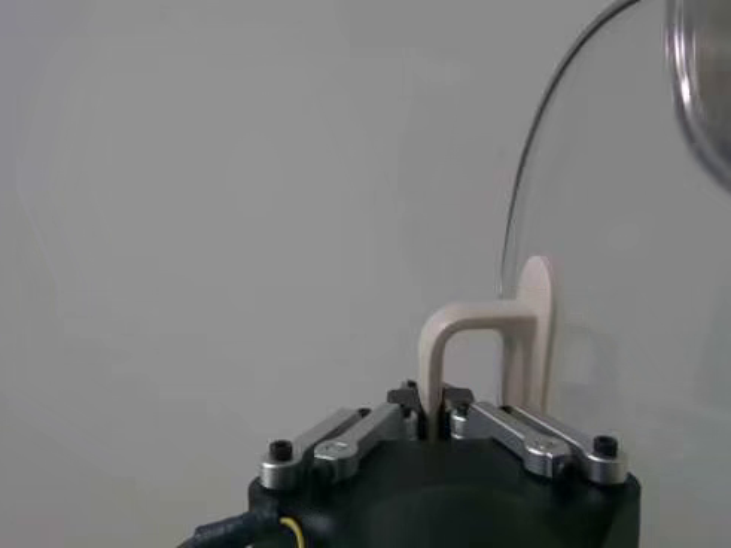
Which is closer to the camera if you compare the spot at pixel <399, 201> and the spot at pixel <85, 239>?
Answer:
The spot at pixel <399, 201>.
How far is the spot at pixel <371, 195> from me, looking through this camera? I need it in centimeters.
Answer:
51.7 cm.
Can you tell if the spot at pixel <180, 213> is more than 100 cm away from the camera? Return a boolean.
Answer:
False
